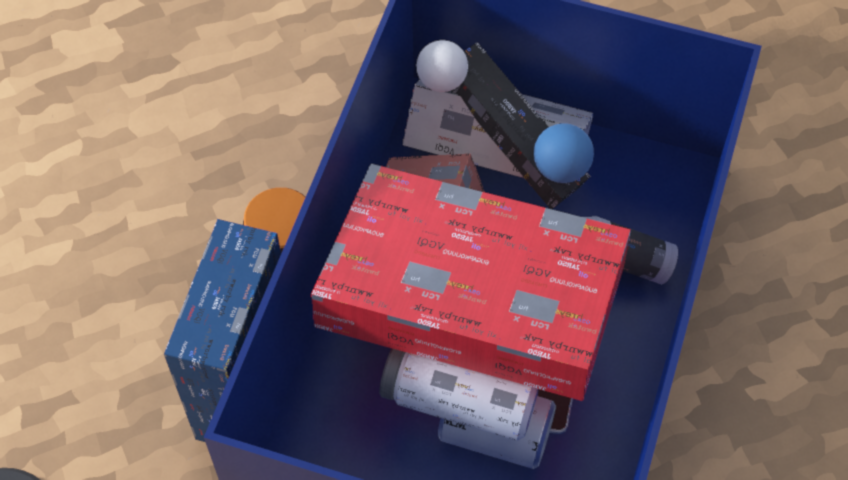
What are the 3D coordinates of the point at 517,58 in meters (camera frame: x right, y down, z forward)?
(0.109, -0.212, 1.747)

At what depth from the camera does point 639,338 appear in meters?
1.672

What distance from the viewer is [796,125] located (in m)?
1.814

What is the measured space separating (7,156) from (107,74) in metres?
0.162

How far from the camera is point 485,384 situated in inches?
58.67

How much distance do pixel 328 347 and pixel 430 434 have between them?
154 millimetres

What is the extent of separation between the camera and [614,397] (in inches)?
64.44

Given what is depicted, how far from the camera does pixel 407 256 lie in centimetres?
149.7

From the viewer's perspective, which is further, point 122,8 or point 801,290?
point 122,8

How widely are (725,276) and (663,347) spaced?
0.394 feet

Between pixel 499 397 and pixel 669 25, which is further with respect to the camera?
pixel 669 25

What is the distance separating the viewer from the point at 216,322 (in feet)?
4.731

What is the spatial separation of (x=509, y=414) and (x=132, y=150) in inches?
23.96

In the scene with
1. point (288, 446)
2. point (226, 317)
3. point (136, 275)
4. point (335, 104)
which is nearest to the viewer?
point (226, 317)

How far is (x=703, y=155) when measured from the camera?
179.0cm

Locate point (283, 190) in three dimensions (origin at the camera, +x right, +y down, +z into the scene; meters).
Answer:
(-0.154, -0.054, 1.642)

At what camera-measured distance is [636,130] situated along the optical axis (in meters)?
1.794
